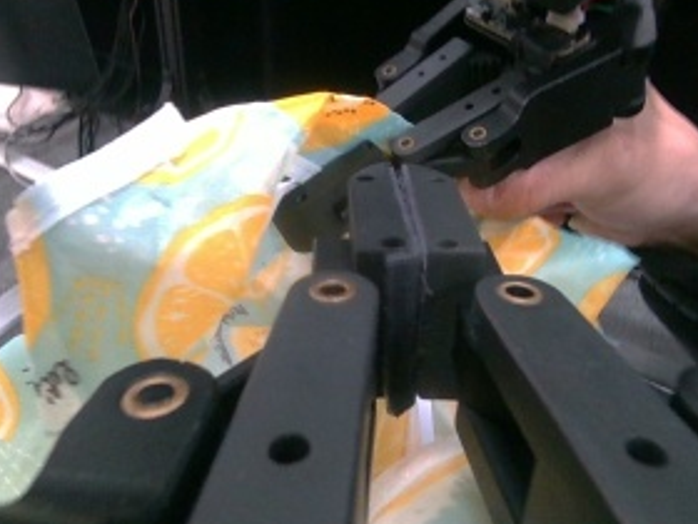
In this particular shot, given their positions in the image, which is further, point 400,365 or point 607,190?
point 607,190

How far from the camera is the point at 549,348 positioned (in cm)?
7.0

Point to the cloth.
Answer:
(155, 273)

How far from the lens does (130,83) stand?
1.675 meters

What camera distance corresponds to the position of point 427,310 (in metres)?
0.094

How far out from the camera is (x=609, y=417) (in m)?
0.058

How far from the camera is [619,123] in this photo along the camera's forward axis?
0.632ft

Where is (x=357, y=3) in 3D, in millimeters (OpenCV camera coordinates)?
(23, -672, 1406)

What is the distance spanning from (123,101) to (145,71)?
15.6 cm

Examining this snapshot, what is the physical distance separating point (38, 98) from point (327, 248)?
7.069 ft

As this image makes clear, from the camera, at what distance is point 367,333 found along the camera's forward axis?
74mm

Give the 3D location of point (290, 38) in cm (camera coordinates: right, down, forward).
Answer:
(-15.8, -60.5, 146.8)

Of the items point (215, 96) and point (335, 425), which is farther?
point (215, 96)

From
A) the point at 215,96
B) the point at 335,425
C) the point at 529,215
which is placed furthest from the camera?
the point at 215,96

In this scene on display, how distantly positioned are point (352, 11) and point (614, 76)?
1.382 metres

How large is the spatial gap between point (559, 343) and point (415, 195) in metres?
0.051

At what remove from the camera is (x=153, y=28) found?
5.029 feet

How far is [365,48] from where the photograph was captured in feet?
4.850
